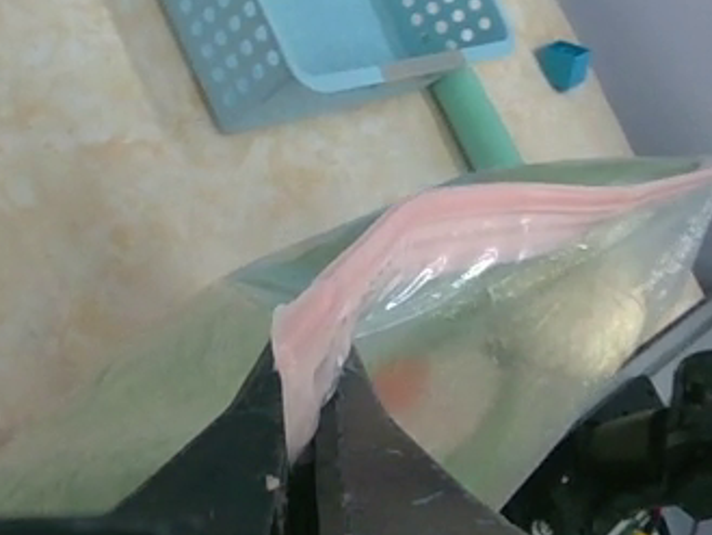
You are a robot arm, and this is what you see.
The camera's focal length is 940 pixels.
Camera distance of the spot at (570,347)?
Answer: Roughly 9.2 in.
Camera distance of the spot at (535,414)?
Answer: Roughly 9.1 in.
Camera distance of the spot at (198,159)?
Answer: Roughly 20.9 in.
